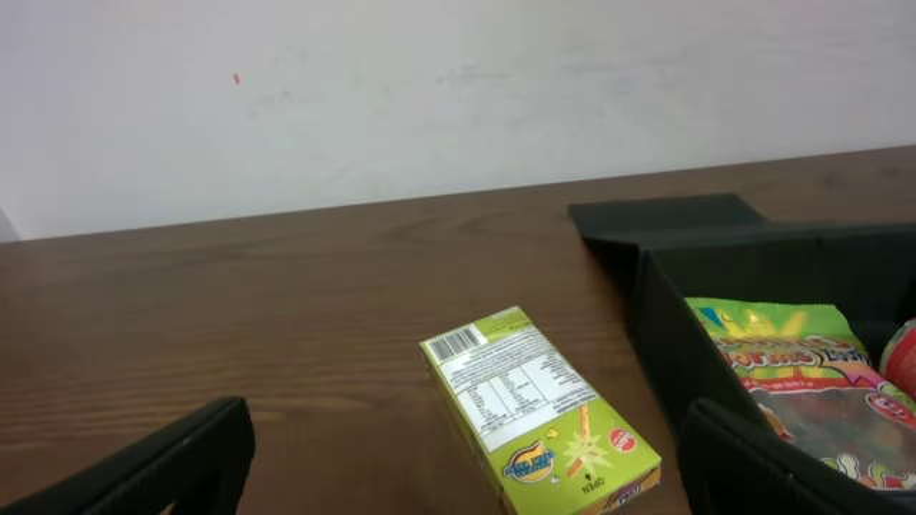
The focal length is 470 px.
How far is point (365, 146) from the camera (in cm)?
58.0
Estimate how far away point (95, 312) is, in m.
0.45
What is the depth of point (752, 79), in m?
0.57
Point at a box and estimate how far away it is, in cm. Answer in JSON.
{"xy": [567, 459], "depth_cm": 24.1}
